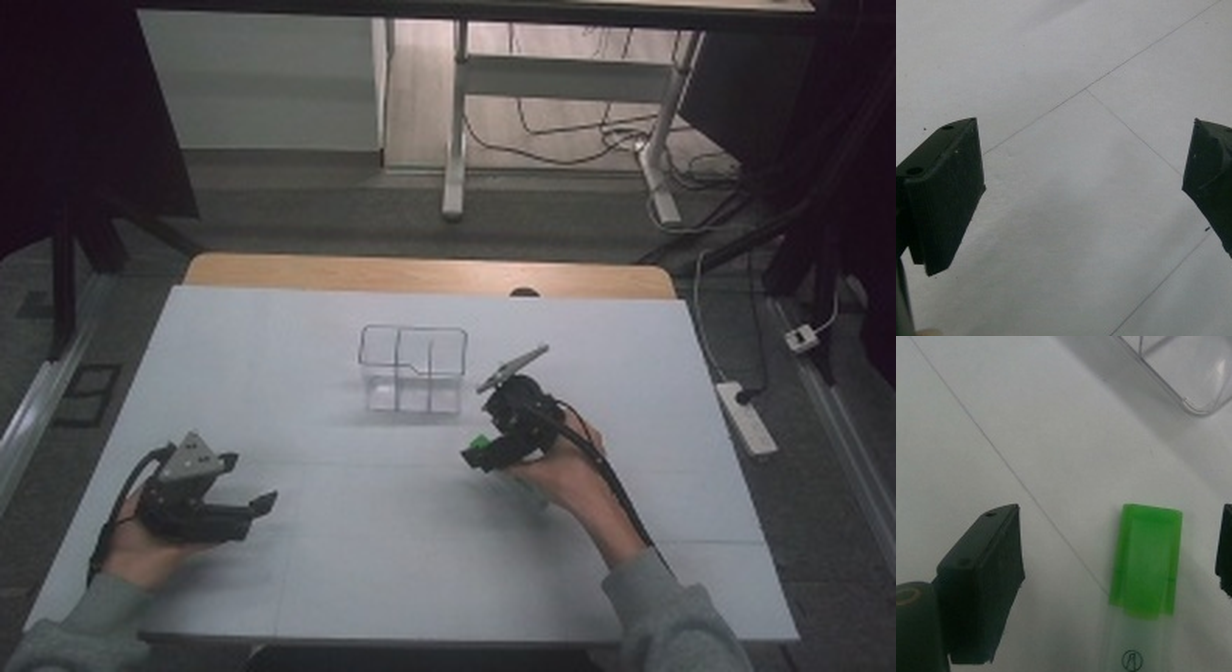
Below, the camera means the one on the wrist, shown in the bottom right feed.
Query: Range to the green highlighter at x=1145, y=562? Give it in cm. Return JSON.
Result: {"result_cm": 12.2}
Query: How far into the scene is the spot at pixel x=1063, y=667, counting from the camera? Give it in cm. Return JSON.
Result: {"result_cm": 13.1}
Query: Checking: how far is the green highlighter at x=1145, y=562 from the spot at pixel x=1089, y=462? Give it in cm. Return JSON.
Result: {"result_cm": 5.2}
Query: For this image, determine the depth of the spot at pixel x=1089, y=537. Give it in cm. Return JSON.
Result: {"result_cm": 14.2}
Query: Give the depth of the spot at pixel x=985, y=594 relative to the camera. Give it in cm. Return JSON.
Result: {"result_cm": 7.2}
